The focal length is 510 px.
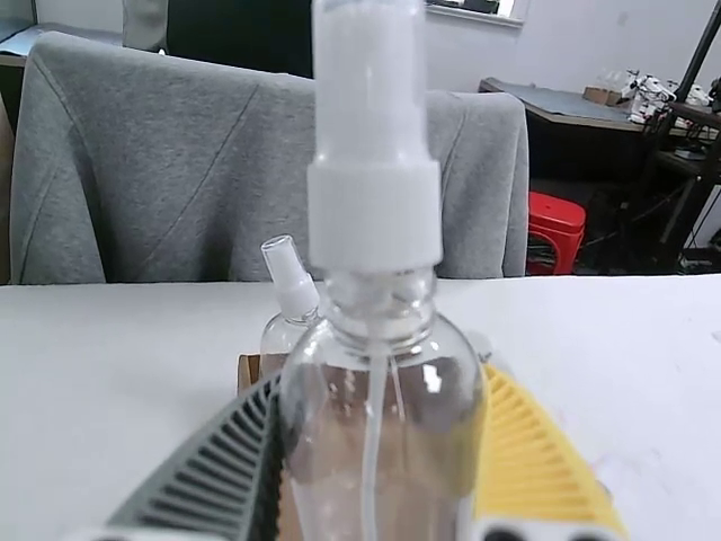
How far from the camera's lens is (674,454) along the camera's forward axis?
1.232 ft

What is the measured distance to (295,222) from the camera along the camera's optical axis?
0.573m

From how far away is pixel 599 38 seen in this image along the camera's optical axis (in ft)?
8.573

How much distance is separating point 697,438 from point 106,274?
0.599 m

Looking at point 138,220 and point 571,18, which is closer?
point 138,220

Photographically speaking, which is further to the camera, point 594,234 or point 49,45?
point 594,234

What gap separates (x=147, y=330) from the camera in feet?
1.483

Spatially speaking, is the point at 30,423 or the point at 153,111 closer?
the point at 30,423

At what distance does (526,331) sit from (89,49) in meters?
0.473

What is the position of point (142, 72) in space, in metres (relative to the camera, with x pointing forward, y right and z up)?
(0.457, -0.196, 0.180)

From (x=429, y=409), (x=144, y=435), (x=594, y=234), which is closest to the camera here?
(x=429, y=409)

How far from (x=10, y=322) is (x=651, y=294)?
2.140ft

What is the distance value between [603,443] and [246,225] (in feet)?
1.341

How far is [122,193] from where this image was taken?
1.767 ft

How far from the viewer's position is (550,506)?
78 millimetres

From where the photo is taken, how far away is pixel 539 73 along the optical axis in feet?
8.671

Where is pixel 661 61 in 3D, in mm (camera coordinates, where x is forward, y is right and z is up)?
(2684, 1582, 1120)

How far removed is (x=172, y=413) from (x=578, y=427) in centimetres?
30.2

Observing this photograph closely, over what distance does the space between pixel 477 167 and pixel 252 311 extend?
11.92 inches

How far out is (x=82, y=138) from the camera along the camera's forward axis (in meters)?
0.497

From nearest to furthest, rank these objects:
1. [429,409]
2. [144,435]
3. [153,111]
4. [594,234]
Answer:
[429,409] < [144,435] < [153,111] < [594,234]

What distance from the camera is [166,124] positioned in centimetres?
49.5

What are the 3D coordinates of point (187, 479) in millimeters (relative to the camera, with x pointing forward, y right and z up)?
(83, -28, -33)
